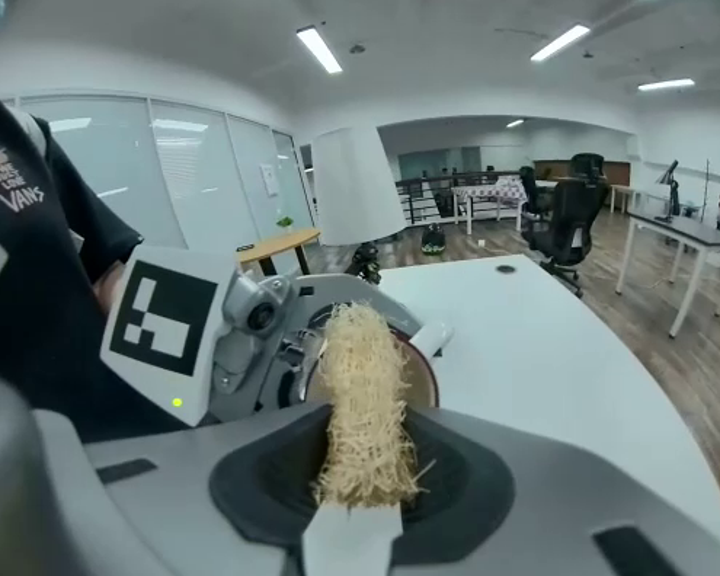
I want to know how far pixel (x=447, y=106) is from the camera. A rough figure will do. Maybe 133 in.
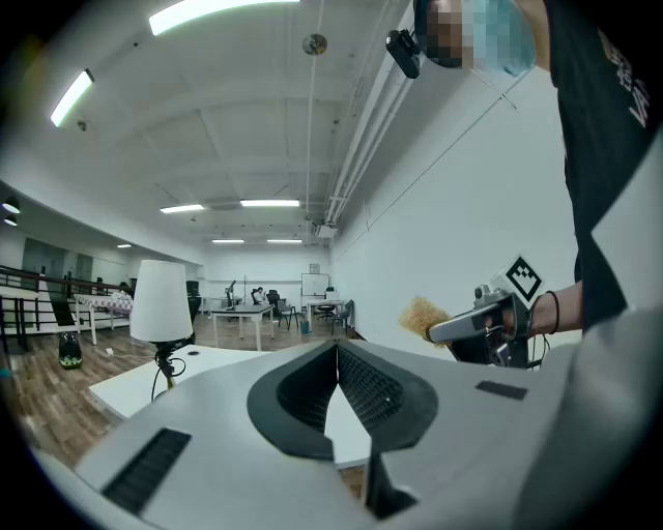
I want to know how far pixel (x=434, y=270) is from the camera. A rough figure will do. Maybe 52 in.
